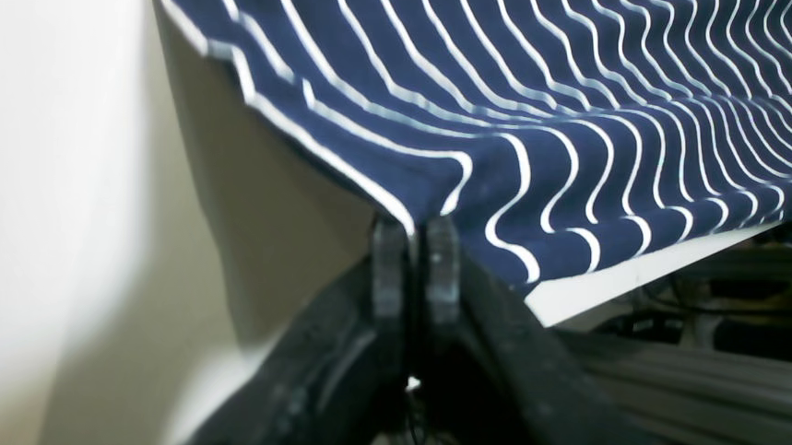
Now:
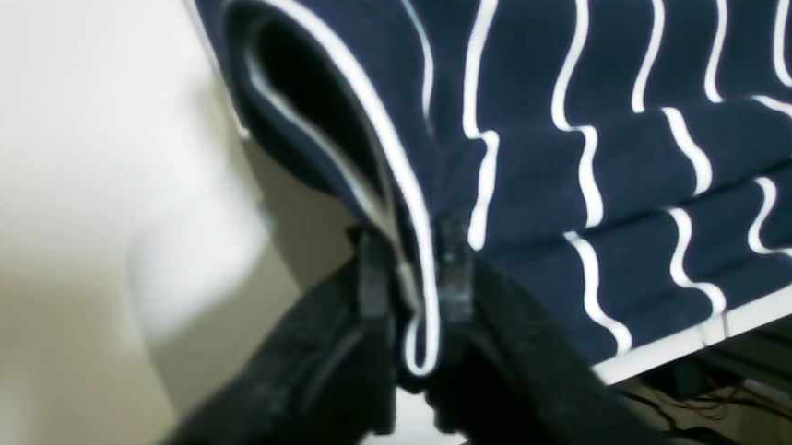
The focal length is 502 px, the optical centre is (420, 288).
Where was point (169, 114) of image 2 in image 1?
[120, 192]
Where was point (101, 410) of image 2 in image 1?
[60, 401]
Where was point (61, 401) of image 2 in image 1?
[28, 395]
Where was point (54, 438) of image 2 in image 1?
[20, 425]
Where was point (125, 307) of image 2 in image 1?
[83, 323]
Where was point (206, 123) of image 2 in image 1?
[146, 198]
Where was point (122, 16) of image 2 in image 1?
[89, 130]
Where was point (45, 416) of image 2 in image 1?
[14, 408]
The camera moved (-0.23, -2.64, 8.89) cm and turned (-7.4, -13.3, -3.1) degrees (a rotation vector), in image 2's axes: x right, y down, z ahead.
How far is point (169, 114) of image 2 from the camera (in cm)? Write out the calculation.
Match in image 1: (120, 192)
Lens distortion: small
Corrected for the turn = (120, 192) rotated by (7.4, 13.3, 3.1) degrees = (261, 124)
Shift in x = 261 - 169 = 92 px
Pixels from centre = 261 - 420 = -159 px
Depth = (focal length × move right - pixels from centre × move ahead) / shift = (502 × (-0.23) - (-159) × 8.89) / 92 = (-115.46 - (-1413.51)) / 92 = 1298.05 / 92 = 14.1 cm
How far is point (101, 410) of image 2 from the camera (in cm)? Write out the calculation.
Match in image 1: (60, 401)
Lens distortion: small
Corrected for the turn = (60, 401) rotated by (7.4, 13.3, 3.1) degrees = (215, 311)
Shift in x = 215 - 101 = 114 px
Pixels from centre = 215 - 420 = -205 px
Depth = (focal length × move right - pixels from centre × move ahead) / shift = (502 × (-0.23) - (-205) × 8.89) / 114 = (-115.46 - (-1822.45)) / 114 = 1706.99 / 114 = 15.0 cm
